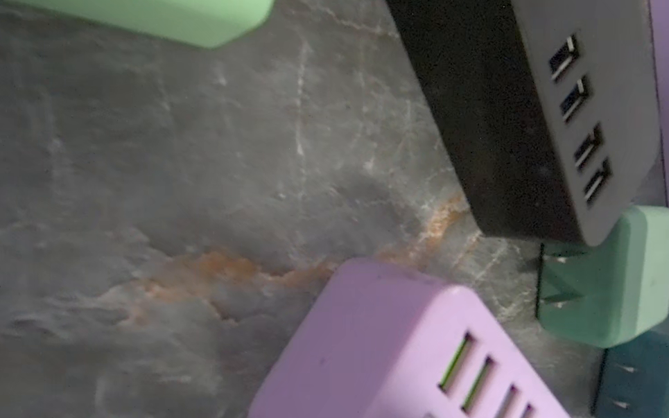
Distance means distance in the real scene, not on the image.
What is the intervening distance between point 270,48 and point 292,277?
45 mm

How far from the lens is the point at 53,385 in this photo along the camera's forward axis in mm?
78

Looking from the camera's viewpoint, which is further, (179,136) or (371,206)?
(371,206)

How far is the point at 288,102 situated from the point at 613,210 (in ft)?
0.288

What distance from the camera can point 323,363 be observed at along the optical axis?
3.61 inches

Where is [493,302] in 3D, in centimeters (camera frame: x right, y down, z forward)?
(5.1, 2.8, 14.7)

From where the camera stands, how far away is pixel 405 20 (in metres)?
0.113

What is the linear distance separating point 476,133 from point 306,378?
0.069m

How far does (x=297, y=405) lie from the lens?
89 mm

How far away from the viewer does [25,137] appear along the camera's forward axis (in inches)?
2.93

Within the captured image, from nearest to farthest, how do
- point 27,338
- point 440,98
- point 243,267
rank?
1. point 27,338
2. point 243,267
3. point 440,98

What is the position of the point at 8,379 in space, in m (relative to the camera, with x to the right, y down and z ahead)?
(-0.052, 0.026, 0.074)

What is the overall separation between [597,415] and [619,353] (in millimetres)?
27

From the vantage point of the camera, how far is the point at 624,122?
12.2 cm

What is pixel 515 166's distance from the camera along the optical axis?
0.116 m

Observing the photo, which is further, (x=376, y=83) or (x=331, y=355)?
(x=376, y=83)

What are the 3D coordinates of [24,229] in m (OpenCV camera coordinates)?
(-0.049, 0.003, 0.075)

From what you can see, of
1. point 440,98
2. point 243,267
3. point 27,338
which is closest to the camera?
point 27,338

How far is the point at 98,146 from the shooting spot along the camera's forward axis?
8.0cm

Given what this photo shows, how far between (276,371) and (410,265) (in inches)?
1.80

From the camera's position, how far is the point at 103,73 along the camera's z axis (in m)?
0.080

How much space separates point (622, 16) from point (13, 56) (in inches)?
5.05

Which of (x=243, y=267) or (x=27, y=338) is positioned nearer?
(x=27, y=338)
